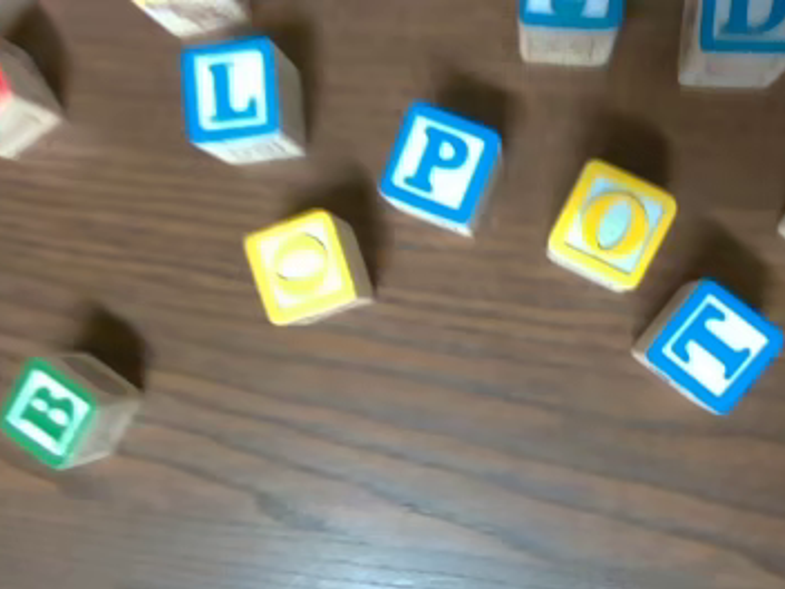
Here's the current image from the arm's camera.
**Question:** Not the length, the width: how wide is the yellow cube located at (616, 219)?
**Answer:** roughly 2.9 cm

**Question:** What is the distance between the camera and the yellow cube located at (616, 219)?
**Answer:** roughly 21.5 cm

